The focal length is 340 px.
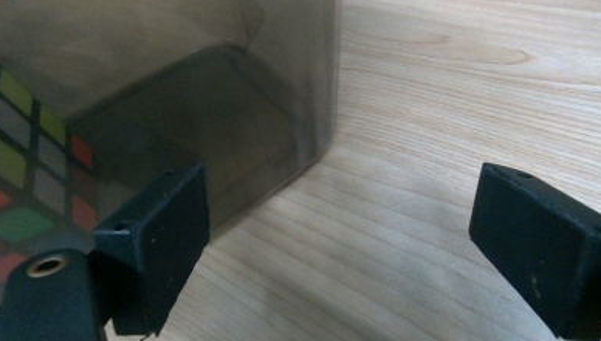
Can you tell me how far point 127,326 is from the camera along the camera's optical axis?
0.066 metres

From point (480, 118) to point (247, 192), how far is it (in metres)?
0.111

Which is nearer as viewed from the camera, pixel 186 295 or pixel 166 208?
pixel 166 208

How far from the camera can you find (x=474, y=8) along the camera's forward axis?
0.654ft

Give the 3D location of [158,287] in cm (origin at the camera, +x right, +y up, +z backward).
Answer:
(-2.9, -2.4, -6.9)

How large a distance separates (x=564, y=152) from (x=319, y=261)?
11.0cm

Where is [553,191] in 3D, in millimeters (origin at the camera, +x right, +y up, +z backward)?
(56, -5, -73)

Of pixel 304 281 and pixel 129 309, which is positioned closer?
pixel 129 309

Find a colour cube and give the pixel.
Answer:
[17, 172]

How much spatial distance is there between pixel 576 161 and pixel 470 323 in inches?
3.21

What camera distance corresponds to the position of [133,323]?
0.065m

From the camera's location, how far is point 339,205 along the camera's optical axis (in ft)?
0.456

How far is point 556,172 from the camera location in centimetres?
13.1

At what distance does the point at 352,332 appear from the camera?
0.112 m

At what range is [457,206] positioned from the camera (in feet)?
0.427

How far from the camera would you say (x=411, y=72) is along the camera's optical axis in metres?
0.177

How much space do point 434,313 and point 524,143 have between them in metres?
0.084

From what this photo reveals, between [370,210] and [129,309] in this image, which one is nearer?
[129,309]
